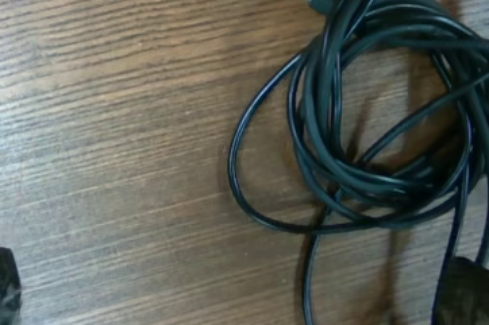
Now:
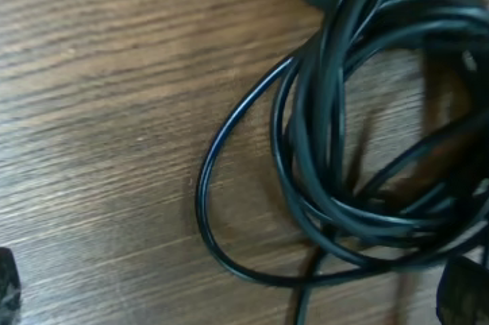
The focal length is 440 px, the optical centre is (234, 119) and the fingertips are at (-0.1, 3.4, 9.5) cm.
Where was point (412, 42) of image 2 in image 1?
[393, 40]
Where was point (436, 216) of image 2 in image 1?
[420, 180]
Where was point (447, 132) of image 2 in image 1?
[423, 111]
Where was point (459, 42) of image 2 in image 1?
[430, 41]
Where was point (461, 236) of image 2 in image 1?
[438, 199]
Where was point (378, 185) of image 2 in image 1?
[372, 156]
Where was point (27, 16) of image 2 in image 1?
[110, 18]
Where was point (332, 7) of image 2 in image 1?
[332, 13]
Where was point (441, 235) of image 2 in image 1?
[422, 198]
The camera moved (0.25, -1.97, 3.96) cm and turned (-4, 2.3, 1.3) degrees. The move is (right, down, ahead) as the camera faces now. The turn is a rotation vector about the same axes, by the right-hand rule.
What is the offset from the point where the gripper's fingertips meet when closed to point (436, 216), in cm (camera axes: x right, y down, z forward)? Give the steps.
Same point in image 1: (420, 180)
Lens distortion: small
Corrected for the turn = (420, 180) rotated by (4, -2.3, -1.3) degrees = (399, 144)
Parallax in y = 144 - 216 = -72 px
Pixels from centre = 144 - 119 = 25 px
Depth = (focal length × move down - pixels from centre × move ahead) / parallax = (440 × (-1.97) - 25 × 3.96) / (-72) = (-866.8 - 99) / (-72) = -965.8 / (-72) = 13.4 cm
Right of the camera = (x - centre x) × depth / focal length = (436 - 234) × 13.4 / 440 = 6.2 cm
Down from the camera = (y - centre y) × depth / focal length = (216 - 119) × 13.4 / 440 = 3.0 cm
Offset = (right, down, depth) - fingertips = (6.2, 3.0, 13.4) - (-0.1, 3.4, 9.5) = (6.3, -0.4, 3.9) cm
Would the fingertips close on that exact spot? no
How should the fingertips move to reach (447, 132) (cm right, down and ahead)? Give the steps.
Same point in image 1: (423, 111)
Lens distortion: small
Corrected for the turn = (423, 111) rotated by (4, -2.3, -1.3) degrees = (403, 77)
Parallax in y = 77 - 132 = -55 px
Pixels from centre = 77 - 119 = -42 px
Depth = (focal length × move down - pixels from centre × move ahead) / parallax = (440 × (-1.97) - (-42) × 3.96) / (-55) = (-866.8 - (-166.32)) / (-55) = -700.48 / (-55) = 12.7 cm
Right of the camera = (x - centre x) × depth / focal length = (447 - 234) × 12.7 / 440 = 6.1 cm
Down from the camera = (y - centre y) × depth / focal length = (132 - 119) × 12.7 / 440 = 0.4 cm
Offset = (right, down, depth) - fingertips = (6.1, 0.4, 12.7) - (-0.1, 3.4, 9.5) = (6.2, -3.0, 3.2) cm
Would the fingertips close on that exact spot? no
